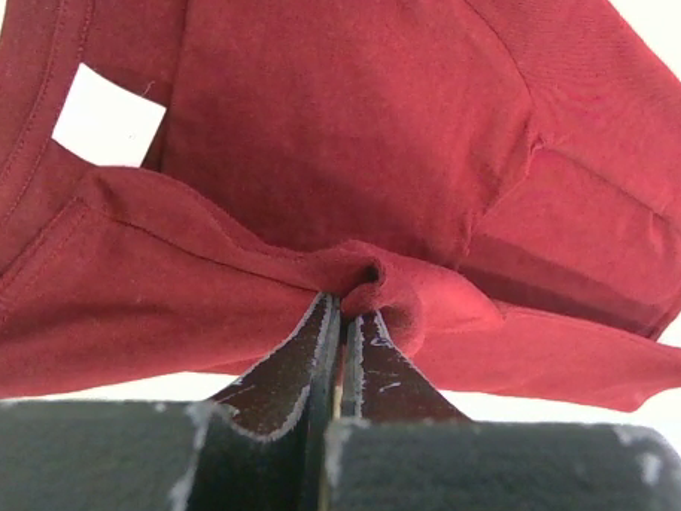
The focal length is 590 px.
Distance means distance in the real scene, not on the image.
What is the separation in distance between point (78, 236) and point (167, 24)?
87 mm

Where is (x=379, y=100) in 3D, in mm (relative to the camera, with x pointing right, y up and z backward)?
(18, 72, -269)

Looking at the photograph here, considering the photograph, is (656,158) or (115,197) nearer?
(115,197)

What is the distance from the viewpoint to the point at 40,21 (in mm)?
194

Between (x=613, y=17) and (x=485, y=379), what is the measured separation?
0.28m

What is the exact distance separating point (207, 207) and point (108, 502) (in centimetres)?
20.0

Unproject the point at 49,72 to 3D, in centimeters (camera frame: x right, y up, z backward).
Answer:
(-9.9, 6.3, -20.2)

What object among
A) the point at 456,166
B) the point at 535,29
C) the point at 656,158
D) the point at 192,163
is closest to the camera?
the point at 192,163

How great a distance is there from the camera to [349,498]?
31 mm

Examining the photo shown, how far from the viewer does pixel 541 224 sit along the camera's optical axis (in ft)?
1.27

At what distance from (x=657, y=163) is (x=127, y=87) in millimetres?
363

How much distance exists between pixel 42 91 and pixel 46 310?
0.09m

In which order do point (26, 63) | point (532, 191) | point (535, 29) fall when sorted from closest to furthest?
point (26, 63) → point (535, 29) → point (532, 191)

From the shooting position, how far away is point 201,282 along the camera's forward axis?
0.24m

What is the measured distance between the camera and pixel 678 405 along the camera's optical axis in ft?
2.48

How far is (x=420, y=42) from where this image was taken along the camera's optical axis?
0.857 feet

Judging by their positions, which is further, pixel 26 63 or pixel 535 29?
pixel 535 29

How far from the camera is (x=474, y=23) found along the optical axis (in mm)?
269

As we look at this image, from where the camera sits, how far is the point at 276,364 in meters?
0.10

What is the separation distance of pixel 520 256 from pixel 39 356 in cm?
29.2

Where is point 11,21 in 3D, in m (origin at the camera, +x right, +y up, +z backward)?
(-0.107, 0.076, -0.191)

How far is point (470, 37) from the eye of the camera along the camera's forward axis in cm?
27.2

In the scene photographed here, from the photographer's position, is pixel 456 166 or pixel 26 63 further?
pixel 456 166
